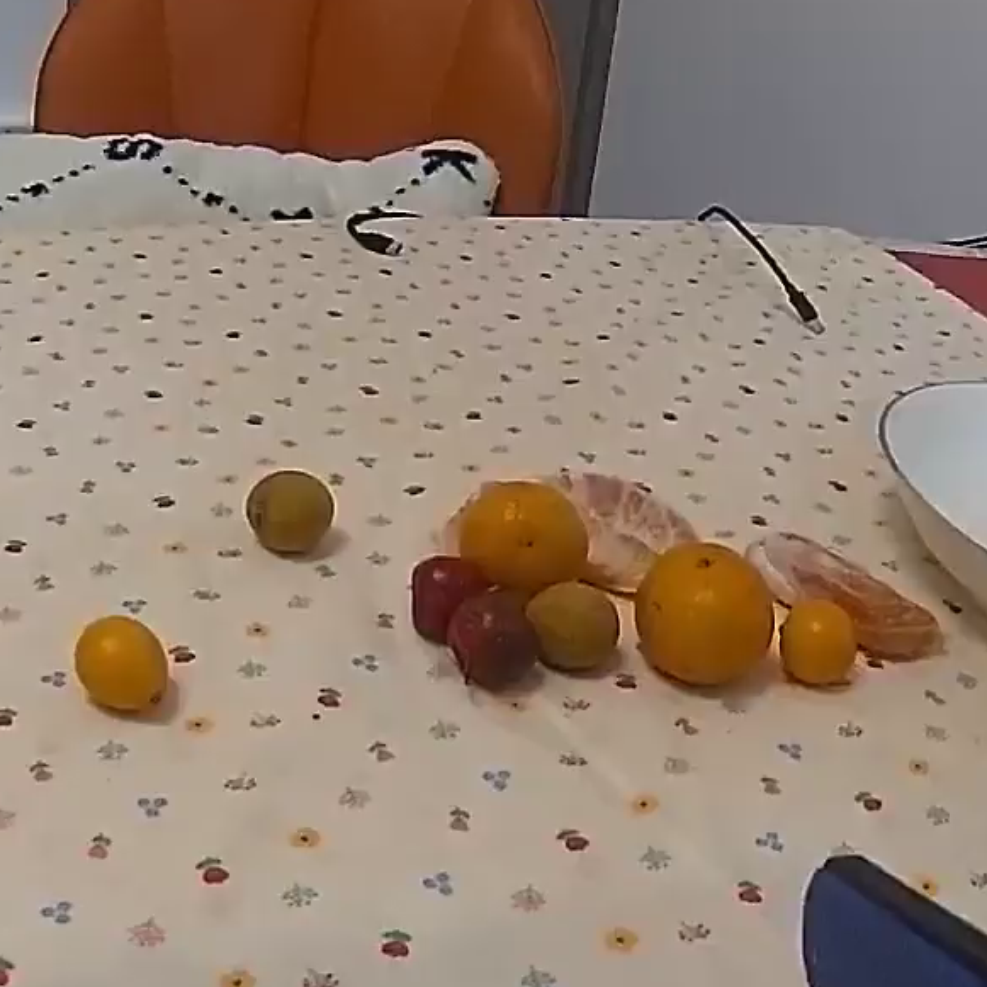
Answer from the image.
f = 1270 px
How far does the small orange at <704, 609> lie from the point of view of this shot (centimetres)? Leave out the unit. 35.9
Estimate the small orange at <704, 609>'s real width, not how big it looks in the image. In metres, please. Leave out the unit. 0.041
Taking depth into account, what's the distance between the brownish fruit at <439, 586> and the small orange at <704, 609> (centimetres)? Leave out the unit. 7.8
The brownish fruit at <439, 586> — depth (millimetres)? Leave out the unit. 373
